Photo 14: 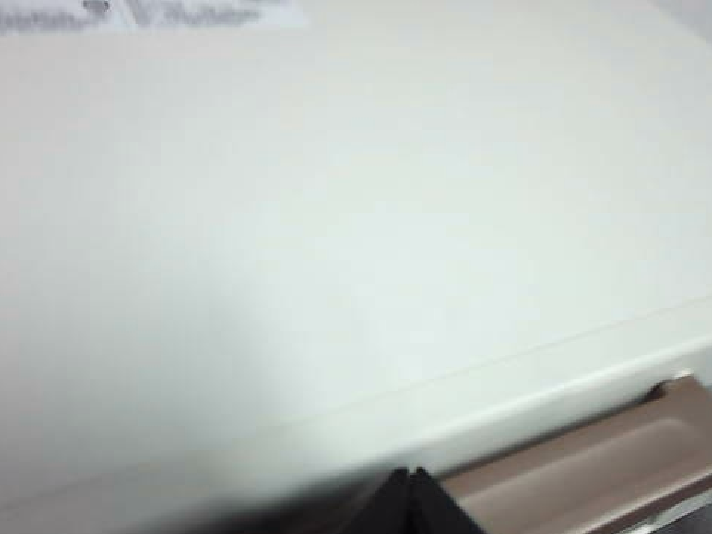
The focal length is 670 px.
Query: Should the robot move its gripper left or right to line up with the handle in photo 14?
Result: right
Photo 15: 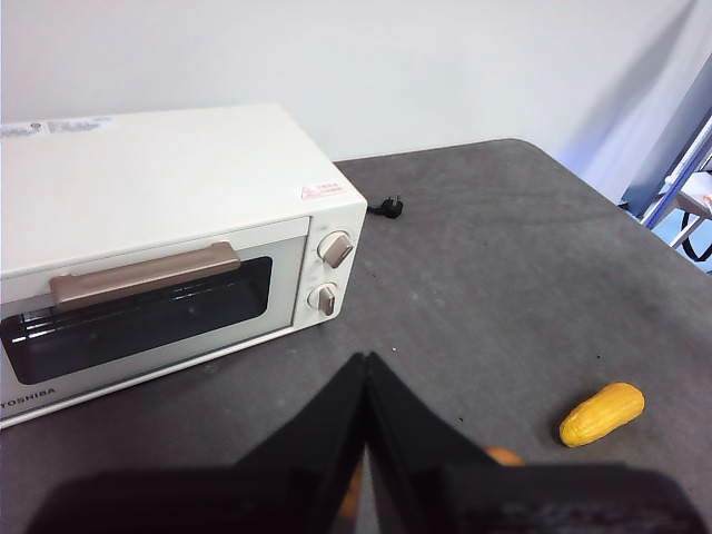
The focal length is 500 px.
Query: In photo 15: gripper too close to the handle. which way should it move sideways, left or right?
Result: right
